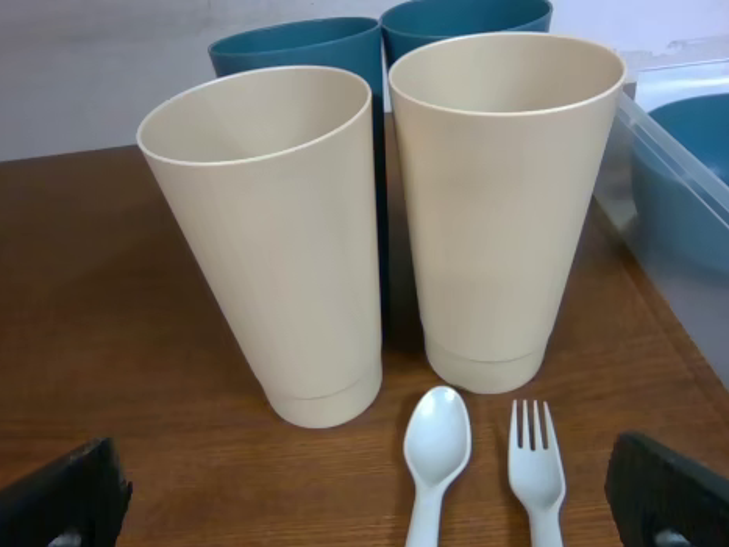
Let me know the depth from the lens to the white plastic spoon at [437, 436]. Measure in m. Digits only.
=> 0.257
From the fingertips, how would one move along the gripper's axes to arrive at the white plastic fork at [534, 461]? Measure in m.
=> right 0.079, down 0.113, forward 0.111
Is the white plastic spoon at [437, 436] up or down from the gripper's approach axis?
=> down
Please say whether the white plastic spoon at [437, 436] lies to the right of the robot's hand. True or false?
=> true
